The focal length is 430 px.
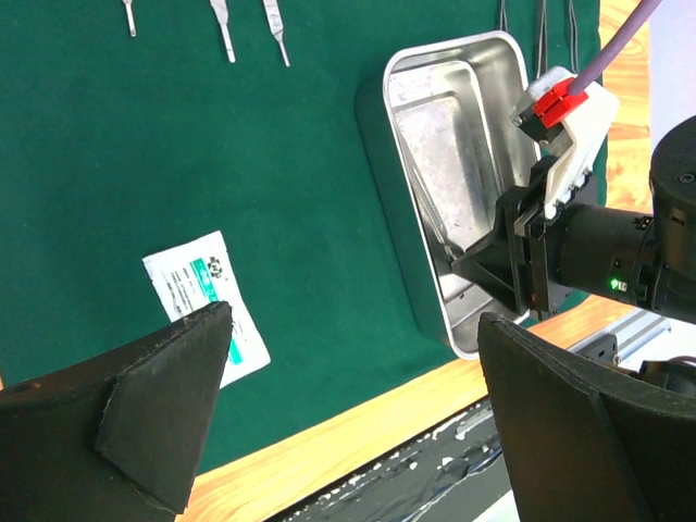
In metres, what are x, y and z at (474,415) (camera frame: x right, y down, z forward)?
(0.120, 0.150, 0.421)

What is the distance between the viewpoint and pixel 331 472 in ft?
1.07

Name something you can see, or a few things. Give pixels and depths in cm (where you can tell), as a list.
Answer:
- green cloth (164, 143): 24.0 cm
- white packet (236, 309)

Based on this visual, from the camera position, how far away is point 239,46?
26.1 cm

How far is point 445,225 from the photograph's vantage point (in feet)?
1.23

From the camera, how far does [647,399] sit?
0.07 m

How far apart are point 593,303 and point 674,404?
1.757 feet

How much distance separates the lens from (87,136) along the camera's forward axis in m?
0.22

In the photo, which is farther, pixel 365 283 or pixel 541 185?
pixel 365 283

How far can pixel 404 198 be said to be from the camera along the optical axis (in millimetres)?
302

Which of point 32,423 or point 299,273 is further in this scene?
point 299,273

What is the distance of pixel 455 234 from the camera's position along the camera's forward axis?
0.38 metres

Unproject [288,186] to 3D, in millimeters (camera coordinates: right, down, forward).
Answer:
(-44, -53, 286)

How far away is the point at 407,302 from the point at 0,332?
26.2 centimetres

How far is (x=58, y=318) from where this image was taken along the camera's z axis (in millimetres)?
217

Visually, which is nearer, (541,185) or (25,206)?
(25,206)

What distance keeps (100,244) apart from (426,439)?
0.31 m
